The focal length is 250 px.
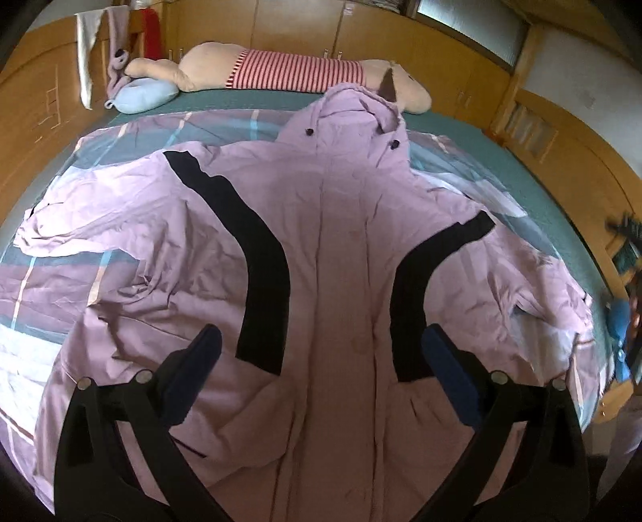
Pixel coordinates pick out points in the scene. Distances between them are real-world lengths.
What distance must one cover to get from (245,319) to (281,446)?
11.7 centimetres

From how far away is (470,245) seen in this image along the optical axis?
1.112 ft

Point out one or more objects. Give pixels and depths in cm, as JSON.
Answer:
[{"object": "plaid blanket", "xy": [133, 136], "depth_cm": 44.2}, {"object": "striped plush toy", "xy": [289, 72], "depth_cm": 72.5}, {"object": "large pink hooded jacket", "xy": [332, 249], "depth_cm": 29.9}, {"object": "green cover", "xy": [521, 188], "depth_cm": 68.7}, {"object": "light blue pillow", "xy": [143, 94], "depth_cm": 50.9}]

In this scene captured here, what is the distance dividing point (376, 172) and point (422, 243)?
0.514 feet

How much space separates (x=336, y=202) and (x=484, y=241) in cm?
26.4

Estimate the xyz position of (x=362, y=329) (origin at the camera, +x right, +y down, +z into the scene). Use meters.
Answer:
(0.040, 0.073, 0.232)

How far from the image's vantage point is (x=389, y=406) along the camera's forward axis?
177 millimetres

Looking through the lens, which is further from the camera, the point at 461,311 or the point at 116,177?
the point at 116,177

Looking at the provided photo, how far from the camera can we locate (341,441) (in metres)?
0.154

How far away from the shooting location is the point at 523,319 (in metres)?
0.295

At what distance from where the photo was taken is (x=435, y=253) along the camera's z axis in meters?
0.322

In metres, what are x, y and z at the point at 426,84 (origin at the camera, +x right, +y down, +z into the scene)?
(0.542, -0.877, 0.958)

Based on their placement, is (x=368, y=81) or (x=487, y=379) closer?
(x=487, y=379)

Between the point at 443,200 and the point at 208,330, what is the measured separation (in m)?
0.448

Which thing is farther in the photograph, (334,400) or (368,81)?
(368,81)

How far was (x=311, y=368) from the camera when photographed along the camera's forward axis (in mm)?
195

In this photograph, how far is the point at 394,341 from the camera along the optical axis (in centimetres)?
22.6

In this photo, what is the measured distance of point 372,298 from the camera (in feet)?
0.859
